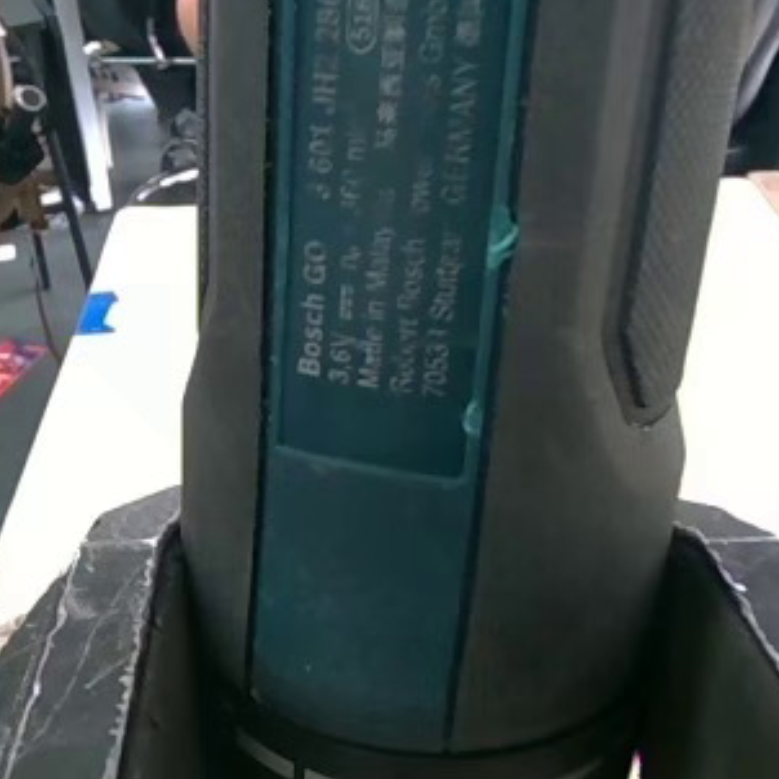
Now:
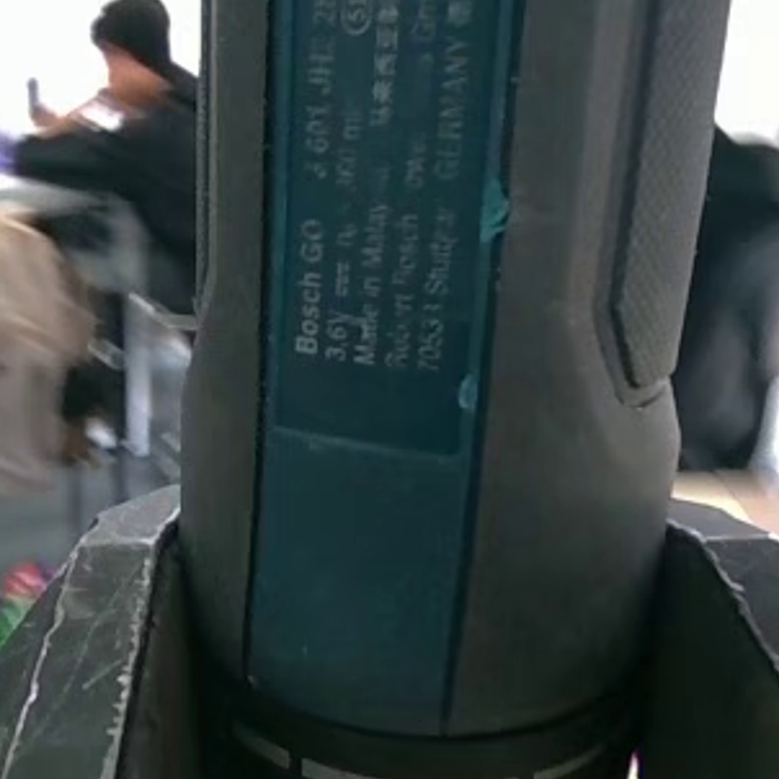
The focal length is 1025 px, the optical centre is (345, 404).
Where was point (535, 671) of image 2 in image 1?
on the gripper
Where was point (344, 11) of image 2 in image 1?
moved
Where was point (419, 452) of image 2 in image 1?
moved
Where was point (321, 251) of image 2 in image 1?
moved
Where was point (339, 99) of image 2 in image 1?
moved
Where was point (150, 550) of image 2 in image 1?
on the gripper
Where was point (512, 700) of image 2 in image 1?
on the gripper
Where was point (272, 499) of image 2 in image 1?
on the gripper
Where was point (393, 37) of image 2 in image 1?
moved
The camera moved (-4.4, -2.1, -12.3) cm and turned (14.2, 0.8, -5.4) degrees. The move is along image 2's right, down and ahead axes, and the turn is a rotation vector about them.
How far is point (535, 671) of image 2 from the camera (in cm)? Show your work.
In image 1: it moves with the camera, so can't triangulate
Estimated depth ≈ 7.2 cm
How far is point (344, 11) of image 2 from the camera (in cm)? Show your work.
In image 1: it moved, so can't triangulate
Estimated depth ≈ 5.9 cm
